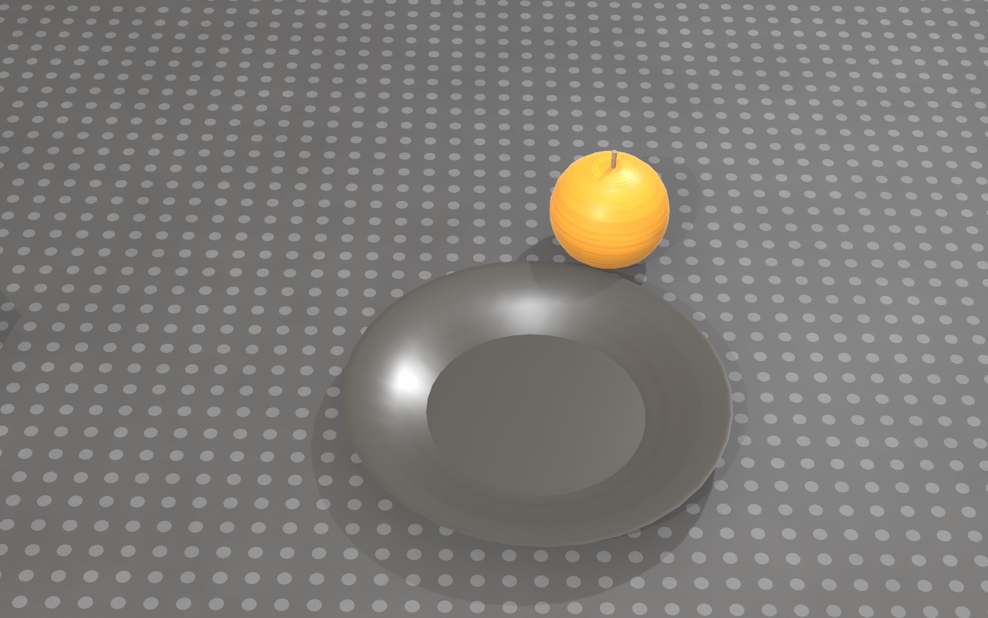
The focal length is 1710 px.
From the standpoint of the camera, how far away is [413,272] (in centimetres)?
90.0

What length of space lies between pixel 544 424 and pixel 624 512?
72mm

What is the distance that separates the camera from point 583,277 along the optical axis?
876mm

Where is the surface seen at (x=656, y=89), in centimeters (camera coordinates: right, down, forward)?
(9.7, -13.1, 102.1)

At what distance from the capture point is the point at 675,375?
32.84 inches

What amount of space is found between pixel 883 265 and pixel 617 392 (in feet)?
0.587

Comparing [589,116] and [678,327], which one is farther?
[589,116]

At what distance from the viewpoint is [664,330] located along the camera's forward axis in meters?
0.852

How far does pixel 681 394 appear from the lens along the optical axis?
825 mm

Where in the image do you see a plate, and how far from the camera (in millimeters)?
(536, 403), 828 millimeters

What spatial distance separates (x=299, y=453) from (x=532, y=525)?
0.121 m

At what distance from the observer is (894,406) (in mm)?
838

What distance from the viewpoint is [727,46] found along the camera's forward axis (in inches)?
41.54

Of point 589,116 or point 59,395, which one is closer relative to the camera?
point 59,395

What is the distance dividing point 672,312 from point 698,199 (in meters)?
0.113

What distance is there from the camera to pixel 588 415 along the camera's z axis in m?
0.824

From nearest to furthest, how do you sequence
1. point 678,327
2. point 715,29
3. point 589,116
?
point 678,327 < point 589,116 < point 715,29

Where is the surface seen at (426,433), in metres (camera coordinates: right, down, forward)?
(-0.032, 0.059, 0.811)
